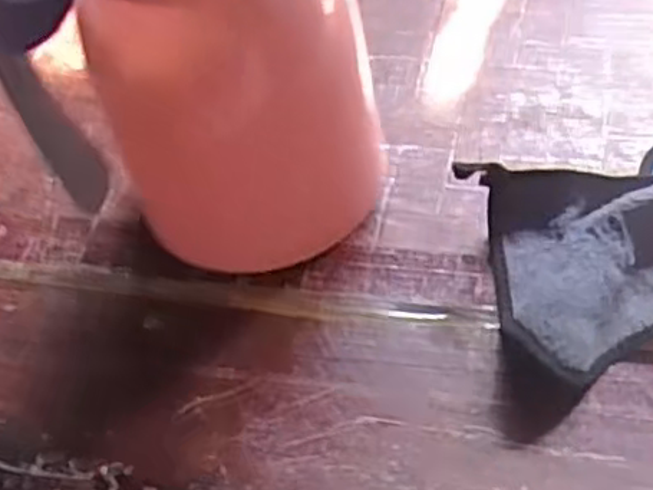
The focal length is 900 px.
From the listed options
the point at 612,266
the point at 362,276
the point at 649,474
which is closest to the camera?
the point at 649,474

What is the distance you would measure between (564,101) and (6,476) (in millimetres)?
368

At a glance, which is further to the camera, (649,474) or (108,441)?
(108,441)

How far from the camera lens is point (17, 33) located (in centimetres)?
34.7

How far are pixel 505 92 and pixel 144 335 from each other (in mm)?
259

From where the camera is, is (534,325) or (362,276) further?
(362,276)

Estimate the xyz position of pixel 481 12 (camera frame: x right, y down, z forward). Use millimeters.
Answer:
(105, -156, 598)

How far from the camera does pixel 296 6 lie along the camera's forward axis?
16.59 inches

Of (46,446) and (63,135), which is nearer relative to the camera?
(63,135)

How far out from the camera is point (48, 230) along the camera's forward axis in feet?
1.75

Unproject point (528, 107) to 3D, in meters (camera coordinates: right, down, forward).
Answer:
(0.124, -0.084, 0.539)

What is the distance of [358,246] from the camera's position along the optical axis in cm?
49.1

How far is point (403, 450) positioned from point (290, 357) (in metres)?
0.08

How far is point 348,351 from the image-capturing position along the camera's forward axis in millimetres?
451

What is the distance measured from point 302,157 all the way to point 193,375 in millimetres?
122

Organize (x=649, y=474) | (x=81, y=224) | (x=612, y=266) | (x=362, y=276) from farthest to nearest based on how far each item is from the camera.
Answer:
(x=81, y=224) > (x=362, y=276) > (x=612, y=266) > (x=649, y=474)

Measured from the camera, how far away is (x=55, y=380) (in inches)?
18.30

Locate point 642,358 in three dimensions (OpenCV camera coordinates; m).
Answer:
(0.154, 0.055, 0.420)

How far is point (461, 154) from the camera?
20.57 inches

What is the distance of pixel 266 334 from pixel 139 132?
117mm

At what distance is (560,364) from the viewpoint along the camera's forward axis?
396 millimetres

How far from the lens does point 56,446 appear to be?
1.450ft

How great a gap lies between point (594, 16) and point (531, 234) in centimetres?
19.2
